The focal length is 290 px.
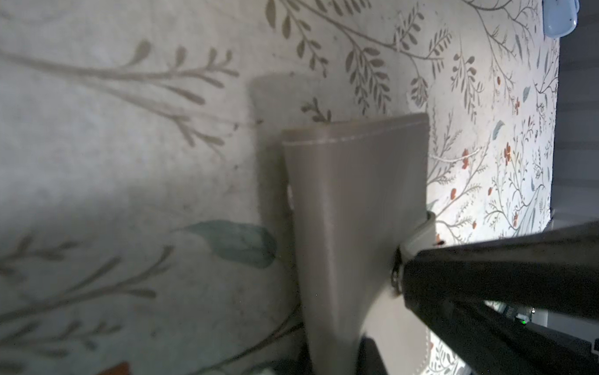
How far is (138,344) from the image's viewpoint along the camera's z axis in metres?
0.065

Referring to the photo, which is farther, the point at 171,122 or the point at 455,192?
the point at 455,192

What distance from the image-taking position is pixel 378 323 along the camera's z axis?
89 mm

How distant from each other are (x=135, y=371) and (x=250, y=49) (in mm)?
72

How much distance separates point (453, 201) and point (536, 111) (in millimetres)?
232

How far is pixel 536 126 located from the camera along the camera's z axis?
11.91 inches

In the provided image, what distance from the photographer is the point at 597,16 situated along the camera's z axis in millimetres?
366

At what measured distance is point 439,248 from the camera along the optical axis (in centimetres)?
8.8

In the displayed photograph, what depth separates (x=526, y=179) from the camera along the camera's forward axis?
289mm

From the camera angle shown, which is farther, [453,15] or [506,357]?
[453,15]

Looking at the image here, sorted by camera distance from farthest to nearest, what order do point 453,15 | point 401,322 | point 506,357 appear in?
point 453,15 → point 401,322 → point 506,357

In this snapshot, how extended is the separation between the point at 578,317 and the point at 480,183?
0.161 meters

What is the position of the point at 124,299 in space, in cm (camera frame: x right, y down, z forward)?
(-3.4, 2.1, 6.3)

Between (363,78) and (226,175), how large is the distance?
0.200ft

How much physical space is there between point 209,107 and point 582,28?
22.44 inches

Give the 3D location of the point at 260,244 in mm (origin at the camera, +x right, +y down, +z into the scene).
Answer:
(-10, 14, 81)

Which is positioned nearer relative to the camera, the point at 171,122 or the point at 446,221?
the point at 171,122

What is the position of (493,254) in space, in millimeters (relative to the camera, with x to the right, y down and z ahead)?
(52, 17, 72)

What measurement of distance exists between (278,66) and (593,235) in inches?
3.42

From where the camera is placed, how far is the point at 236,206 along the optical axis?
7.6 centimetres

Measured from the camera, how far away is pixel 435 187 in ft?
0.492

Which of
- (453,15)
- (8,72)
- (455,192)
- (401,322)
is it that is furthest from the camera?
(455,192)

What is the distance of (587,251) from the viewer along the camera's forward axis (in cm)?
5.6
